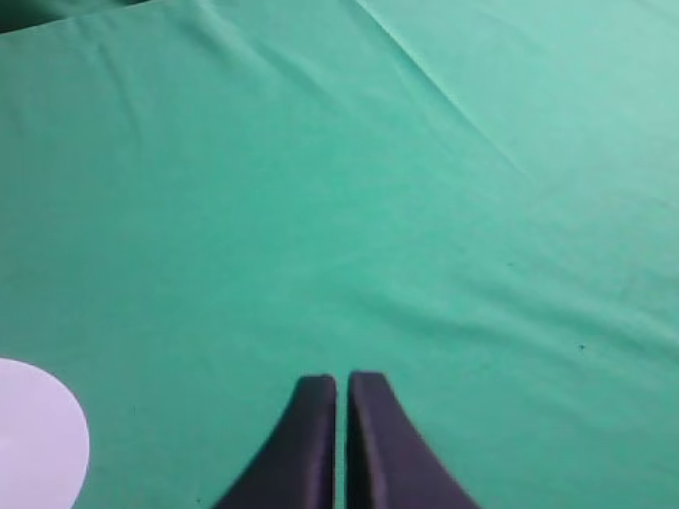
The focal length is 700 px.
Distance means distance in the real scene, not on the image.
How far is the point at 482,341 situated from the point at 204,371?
0.454 ft

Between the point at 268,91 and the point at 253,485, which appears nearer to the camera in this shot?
the point at 253,485

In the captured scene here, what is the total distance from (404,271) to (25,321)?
200 mm

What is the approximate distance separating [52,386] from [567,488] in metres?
0.238

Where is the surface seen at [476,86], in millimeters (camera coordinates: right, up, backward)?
(94, 115, -485)

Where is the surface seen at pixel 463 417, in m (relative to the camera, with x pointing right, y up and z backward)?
(0.057, -0.075, -0.328)

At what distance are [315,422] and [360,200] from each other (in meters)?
0.329

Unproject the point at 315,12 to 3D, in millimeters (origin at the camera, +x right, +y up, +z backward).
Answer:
(-18, 187, -543)

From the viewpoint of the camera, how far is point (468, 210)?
1.360 ft

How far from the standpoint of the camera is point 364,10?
21.37 inches

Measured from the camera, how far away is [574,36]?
0.518 metres

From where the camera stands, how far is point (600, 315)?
366 mm

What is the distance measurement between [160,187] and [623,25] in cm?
35.8

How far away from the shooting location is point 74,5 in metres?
0.556

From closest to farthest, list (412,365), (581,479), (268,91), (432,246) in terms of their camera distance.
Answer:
(581,479) → (412,365) → (432,246) → (268,91)

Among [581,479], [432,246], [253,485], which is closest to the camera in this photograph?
[253,485]

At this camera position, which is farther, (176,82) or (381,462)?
(176,82)

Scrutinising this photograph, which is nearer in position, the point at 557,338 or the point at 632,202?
the point at 557,338

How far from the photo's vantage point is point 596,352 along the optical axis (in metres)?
0.351

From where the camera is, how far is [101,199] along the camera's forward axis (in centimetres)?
42.4

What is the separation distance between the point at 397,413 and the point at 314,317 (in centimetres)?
26.8

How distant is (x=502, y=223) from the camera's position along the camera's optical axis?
1.336ft

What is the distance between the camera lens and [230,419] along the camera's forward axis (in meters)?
0.328
